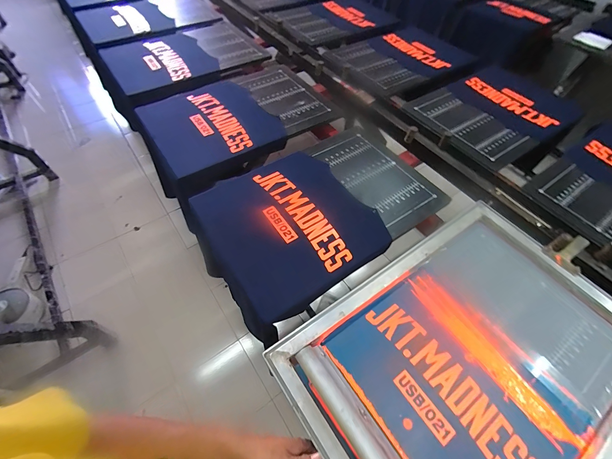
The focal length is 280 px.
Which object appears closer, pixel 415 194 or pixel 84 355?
pixel 415 194

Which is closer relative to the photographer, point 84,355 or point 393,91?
point 393,91

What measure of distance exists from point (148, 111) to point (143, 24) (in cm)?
65.6

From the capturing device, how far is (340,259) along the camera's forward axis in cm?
65.7

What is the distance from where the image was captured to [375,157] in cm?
86.1

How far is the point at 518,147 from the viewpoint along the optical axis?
0.905 meters

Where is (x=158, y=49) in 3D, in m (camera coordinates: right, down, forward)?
(-0.588, -0.720, 1.132)

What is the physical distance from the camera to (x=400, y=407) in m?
0.500

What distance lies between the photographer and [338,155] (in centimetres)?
86.2

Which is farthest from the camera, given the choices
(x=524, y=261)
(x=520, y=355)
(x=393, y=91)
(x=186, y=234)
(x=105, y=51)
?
(x=186, y=234)

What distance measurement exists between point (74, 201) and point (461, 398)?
79.34 inches

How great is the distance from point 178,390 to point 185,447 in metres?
0.972

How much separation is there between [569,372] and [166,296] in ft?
4.731

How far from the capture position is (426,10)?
5.674 ft

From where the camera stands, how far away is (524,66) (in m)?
2.015

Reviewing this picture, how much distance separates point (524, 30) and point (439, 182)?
121.3cm

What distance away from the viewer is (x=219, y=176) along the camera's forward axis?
0.877m

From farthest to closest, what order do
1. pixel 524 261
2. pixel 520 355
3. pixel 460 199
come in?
1. pixel 460 199
2. pixel 524 261
3. pixel 520 355

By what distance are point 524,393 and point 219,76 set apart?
50.29 inches

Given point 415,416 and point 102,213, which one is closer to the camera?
point 415,416

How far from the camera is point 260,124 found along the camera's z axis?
92.4cm

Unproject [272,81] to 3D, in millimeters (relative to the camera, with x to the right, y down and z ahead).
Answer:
(-125, -553, 1062)

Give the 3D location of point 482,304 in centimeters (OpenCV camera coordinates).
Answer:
(38.0, 16.2, 61.0)
